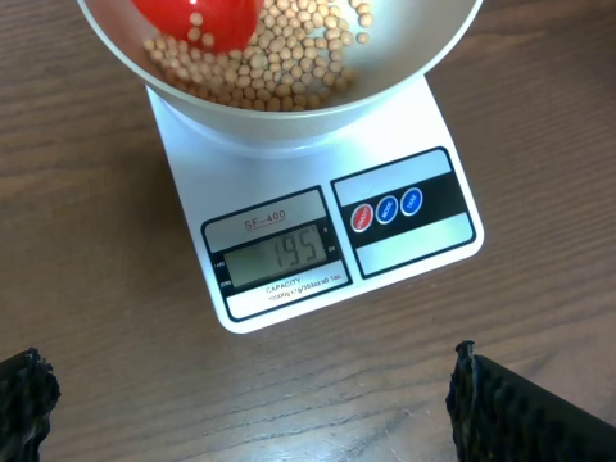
Depth-wise, along the approach, the red scoop seen at column 222, row 26 lies in front of the fingers by 6.2 inches.
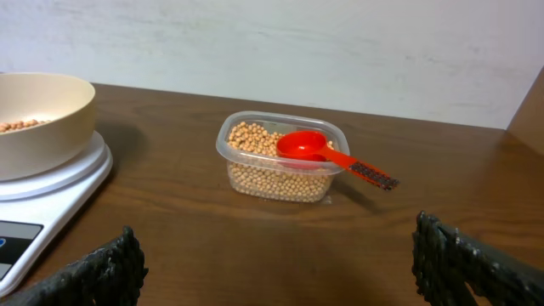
Depth-wise, along the approach, the scale seen at column 42, row 198 lies in front of the fingers by 6.4 inches.
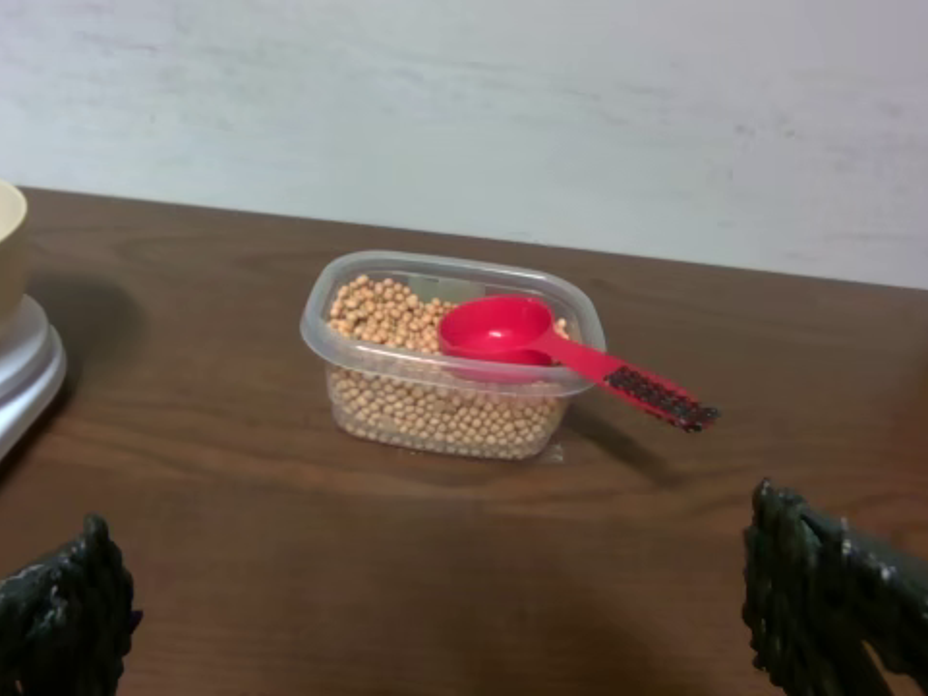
Depth-wise, along the approach, the scoop seen at column 497, row 327 lies in front of the fingers by 9.5 inches.
